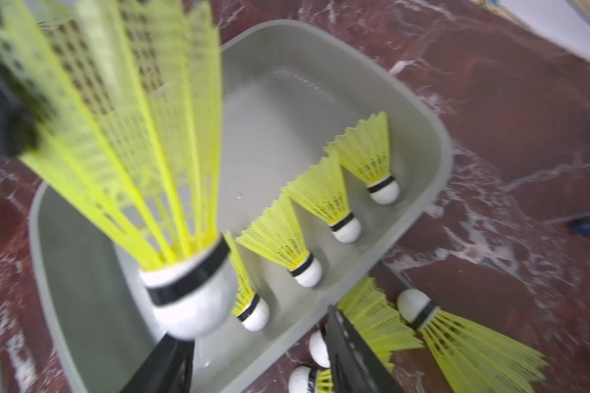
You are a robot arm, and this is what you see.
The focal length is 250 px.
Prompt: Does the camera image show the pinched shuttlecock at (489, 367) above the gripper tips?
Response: No.

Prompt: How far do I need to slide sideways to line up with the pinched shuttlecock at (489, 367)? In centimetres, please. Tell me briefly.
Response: 15 centimetres to the right, roughly.

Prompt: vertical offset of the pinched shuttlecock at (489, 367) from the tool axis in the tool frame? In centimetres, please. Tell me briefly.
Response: Approximately 8 centimetres down.

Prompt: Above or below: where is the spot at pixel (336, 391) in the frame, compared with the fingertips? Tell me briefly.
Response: The spot at pixel (336, 391) appears below the fingertips in the frame.

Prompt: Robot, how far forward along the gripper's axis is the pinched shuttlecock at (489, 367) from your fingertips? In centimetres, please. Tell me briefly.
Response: About 3 centimetres along the axis.

